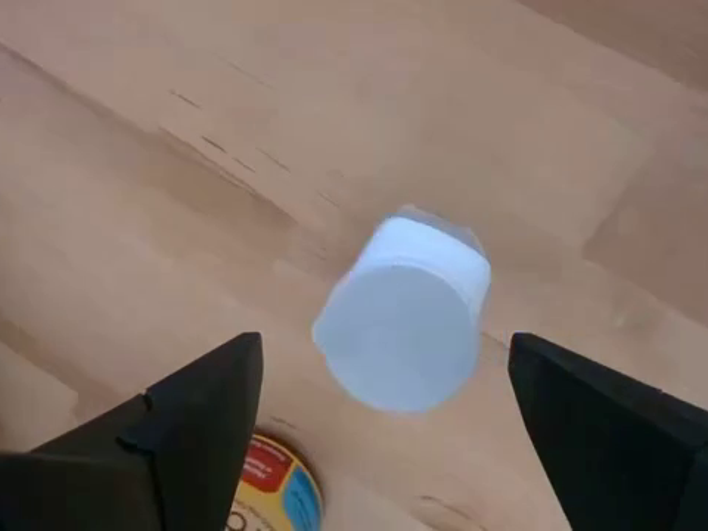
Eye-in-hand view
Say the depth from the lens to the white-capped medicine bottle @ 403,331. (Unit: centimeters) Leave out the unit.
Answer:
11.5
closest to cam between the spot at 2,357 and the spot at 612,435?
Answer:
spot at 612,435
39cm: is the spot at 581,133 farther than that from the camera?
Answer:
no
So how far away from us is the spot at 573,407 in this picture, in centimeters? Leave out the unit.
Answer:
8.3
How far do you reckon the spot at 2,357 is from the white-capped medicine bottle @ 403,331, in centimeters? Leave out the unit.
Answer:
24.1
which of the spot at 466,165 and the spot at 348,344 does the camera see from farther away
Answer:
spot at 466,165
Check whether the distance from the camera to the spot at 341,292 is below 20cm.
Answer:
yes
